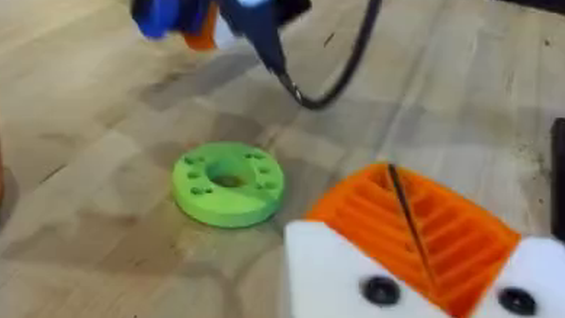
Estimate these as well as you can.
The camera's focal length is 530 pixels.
Q: How far away from the viewer does the spot at pixel (x=559, y=89) sit?
(1) 663 millimetres (2) 1434 millimetres
A: (1) 663 millimetres
Q: ok so the spot at pixel (x=449, y=0) and the spot at pixel (x=124, y=206), which one is further away from the camera in this shot
(1) the spot at pixel (x=449, y=0) (2) the spot at pixel (x=124, y=206)
A: (1) the spot at pixel (x=449, y=0)
Q: Work out which of the spot at pixel (x=474, y=134) and the spot at pixel (x=151, y=138) is closer to the camera.
(1) the spot at pixel (x=151, y=138) (2) the spot at pixel (x=474, y=134)
A: (1) the spot at pixel (x=151, y=138)
Q: Quick one: the spot at pixel (x=87, y=180) nearer the lens than the spot at pixel (x=124, y=279)?
(1) Yes (2) No
A: (2) No
Q: What's the distance between the spot at pixel (x=449, y=0) and the spot at pixel (x=151, y=138)?
(1) 622 millimetres (2) 952 millimetres
A: (1) 622 millimetres
Q: Can you measure the spot at pixel (x=87, y=180) to the spot at pixel (x=474, y=134)?
(1) 378 millimetres (2) 703 millimetres
A: (1) 378 millimetres
Q: dist the spot at pixel (x=559, y=89) to the spot at pixel (x=124, y=279)?
(1) 362 millimetres (2) 572 millimetres
A: (2) 572 millimetres
